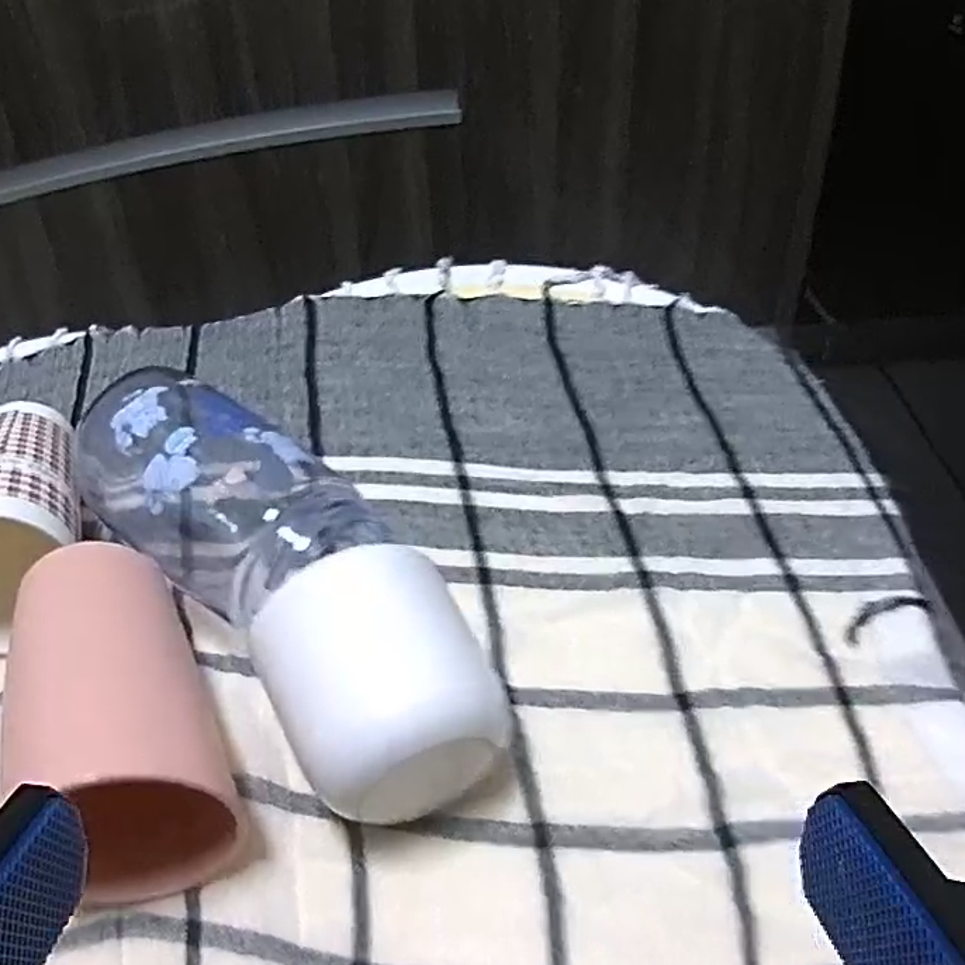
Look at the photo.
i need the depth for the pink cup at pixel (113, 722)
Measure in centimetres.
That's 22.5 centimetres.

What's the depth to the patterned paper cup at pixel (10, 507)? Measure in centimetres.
I'd estimate 28.6 centimetres.

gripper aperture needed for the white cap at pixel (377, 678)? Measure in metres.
It measures about 0.062 metres.

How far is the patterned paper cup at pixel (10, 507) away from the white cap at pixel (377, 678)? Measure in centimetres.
Estimated: 15.4 centimetres.

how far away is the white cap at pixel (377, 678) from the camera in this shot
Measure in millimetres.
Estimated at 240 millimetres.

